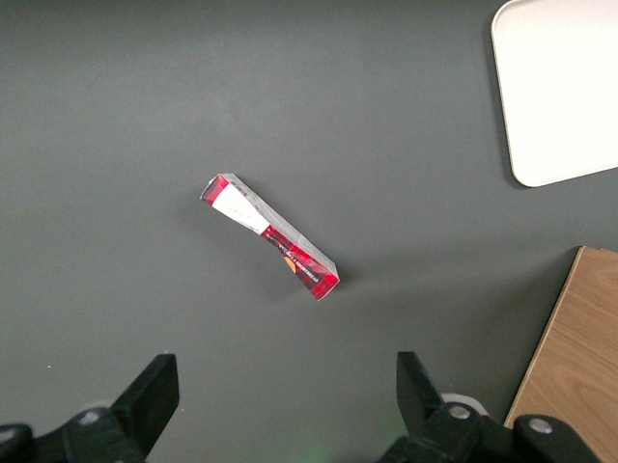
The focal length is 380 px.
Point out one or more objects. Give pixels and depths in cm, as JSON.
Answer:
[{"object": "box", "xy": [270, 235], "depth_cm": 48.1}]

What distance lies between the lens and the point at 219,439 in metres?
0.662

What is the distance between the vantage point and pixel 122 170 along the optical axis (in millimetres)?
574

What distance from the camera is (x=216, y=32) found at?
536 millimetres

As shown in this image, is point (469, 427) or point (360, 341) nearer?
point (469, 427)

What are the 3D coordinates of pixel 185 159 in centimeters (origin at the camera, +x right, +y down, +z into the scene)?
(-19.2, -11.7, 57.0)

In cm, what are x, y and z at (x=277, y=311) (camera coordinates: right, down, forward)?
(-5.6, 12.3, 61.6)

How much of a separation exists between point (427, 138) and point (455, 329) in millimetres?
315

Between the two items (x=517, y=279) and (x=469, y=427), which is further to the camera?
(x=517, y=279)

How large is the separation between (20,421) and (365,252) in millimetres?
669

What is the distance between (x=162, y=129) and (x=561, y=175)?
2.006ft

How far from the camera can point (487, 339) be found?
62.4cm

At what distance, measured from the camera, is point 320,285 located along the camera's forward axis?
1.675 ft

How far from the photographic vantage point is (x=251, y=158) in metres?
0.569

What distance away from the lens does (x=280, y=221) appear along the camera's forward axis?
1.807 ft

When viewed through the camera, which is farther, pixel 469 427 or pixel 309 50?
pixel 309 50

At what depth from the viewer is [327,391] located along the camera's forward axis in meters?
0.643

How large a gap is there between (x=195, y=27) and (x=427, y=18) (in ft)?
1.091
